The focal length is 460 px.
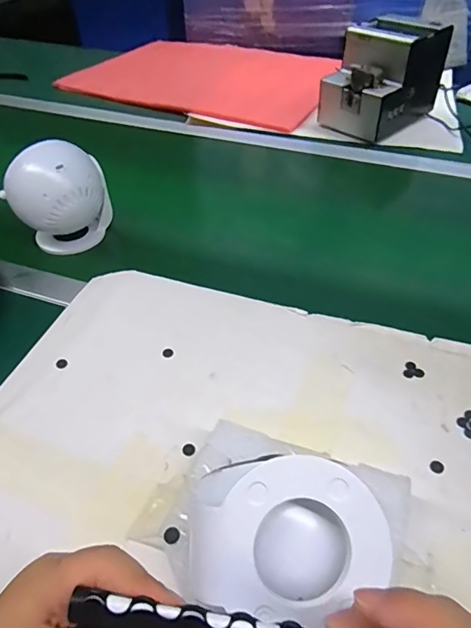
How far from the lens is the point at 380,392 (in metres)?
0.423

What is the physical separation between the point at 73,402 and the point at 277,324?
209 millimetres

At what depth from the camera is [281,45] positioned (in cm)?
113.1

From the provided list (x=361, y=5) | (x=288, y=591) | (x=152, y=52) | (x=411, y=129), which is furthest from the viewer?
(x=152, y=52)

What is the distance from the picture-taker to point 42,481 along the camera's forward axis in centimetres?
37.0

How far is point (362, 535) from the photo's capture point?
22.4 cm

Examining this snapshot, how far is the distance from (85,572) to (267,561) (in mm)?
87

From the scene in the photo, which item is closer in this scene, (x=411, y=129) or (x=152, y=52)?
(x=411, y=129)

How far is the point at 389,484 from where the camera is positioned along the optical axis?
1.064 ft

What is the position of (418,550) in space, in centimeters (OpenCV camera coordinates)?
(12.8, 16.5, 32.3)

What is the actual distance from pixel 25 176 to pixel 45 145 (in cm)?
4.0

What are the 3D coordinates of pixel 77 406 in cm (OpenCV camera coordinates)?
(-14.3, 8.3, 42.1)

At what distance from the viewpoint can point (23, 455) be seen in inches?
15.19

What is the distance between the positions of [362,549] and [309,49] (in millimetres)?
1168

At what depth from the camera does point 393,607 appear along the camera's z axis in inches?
6.08

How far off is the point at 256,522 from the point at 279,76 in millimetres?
1017

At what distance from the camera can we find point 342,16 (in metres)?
1.048

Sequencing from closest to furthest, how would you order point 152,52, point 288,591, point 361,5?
point 288,591, point 361,5, point 152,52

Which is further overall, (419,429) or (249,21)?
(249,21)

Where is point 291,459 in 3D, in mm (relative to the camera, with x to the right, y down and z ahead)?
(28, 73, 232)

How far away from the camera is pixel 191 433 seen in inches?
15.45

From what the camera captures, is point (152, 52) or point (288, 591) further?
point (152, 52)

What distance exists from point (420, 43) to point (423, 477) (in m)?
0.660
